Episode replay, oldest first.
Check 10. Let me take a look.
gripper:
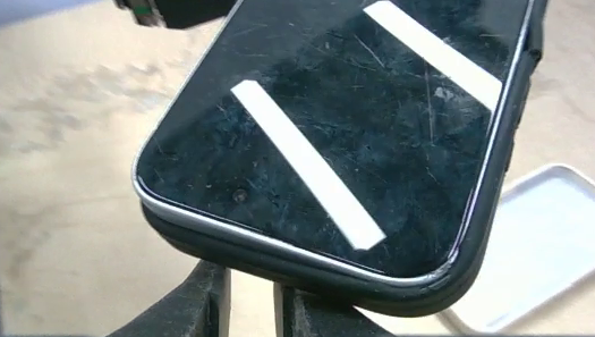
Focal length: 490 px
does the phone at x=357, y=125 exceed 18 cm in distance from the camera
nope
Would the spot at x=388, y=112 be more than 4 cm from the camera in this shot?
yep
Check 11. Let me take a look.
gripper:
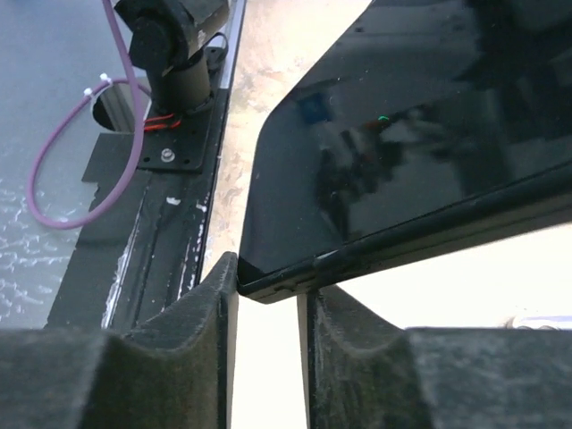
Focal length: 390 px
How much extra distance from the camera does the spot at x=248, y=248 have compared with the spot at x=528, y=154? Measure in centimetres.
7.4
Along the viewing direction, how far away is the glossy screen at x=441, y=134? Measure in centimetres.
8.2
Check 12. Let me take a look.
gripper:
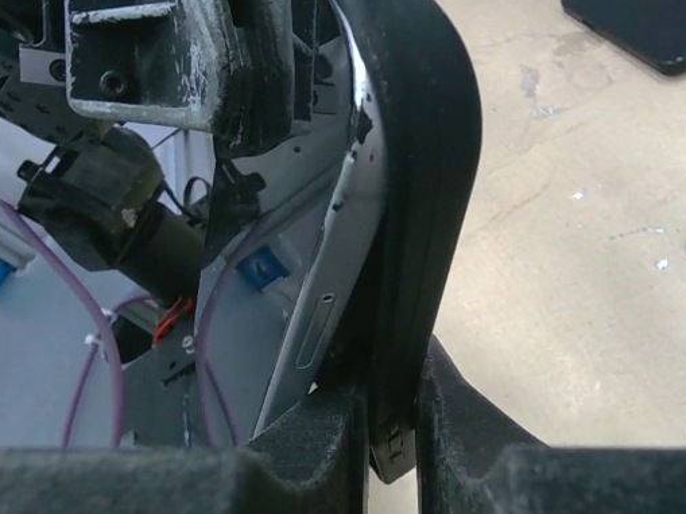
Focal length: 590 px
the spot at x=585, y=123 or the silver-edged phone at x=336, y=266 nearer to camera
silver-edged phone at x=336, y=266
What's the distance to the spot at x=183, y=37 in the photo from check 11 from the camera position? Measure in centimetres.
32.2
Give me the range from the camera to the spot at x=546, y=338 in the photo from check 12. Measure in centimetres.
28.5
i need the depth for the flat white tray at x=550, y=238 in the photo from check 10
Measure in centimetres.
33.2
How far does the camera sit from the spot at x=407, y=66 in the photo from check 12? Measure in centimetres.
8.2
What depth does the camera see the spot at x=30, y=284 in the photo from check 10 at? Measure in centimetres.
30.9
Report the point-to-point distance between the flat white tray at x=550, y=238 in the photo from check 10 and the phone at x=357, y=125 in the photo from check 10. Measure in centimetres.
28.0
